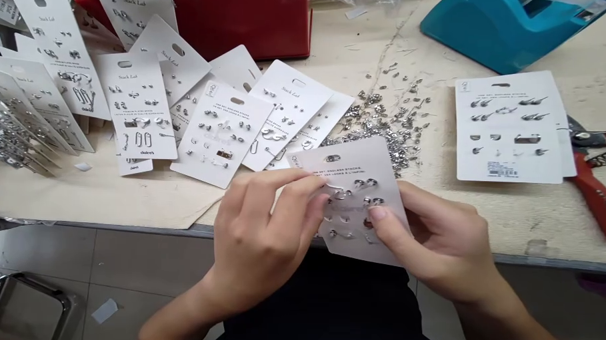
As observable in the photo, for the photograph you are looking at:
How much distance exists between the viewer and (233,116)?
21.2 centimetres

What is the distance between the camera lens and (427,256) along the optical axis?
0.13 meters

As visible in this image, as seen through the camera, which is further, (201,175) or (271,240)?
(201,175)

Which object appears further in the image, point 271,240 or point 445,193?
point 445,193

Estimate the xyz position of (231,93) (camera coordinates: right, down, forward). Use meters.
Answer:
(-0.072, -0.101, 0.206)

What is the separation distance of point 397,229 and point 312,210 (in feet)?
0.18

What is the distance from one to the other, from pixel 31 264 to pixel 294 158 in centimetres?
199.7

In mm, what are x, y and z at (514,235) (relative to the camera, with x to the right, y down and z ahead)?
(198, 84, 231)

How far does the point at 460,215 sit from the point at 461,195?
0.422 ft

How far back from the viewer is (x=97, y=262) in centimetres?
97.9

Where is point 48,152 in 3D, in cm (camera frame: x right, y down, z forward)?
(-34.4, -3.3, 23.6)

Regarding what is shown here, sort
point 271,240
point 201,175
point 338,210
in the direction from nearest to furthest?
point 271,240
point 338,210
point 201,175

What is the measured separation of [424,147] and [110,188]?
37.9 cm

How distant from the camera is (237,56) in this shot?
0.716 feet

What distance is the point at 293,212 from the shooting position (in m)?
0.12

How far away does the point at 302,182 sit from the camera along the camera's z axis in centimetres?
12.6

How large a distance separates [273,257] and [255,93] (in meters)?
0.20

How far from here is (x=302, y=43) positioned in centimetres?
26.0

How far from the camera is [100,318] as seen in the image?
94.2cm

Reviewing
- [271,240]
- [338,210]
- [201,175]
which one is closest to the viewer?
[271,240]

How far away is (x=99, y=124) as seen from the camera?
24.7 centimetres

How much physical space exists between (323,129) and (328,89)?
0.05 meters
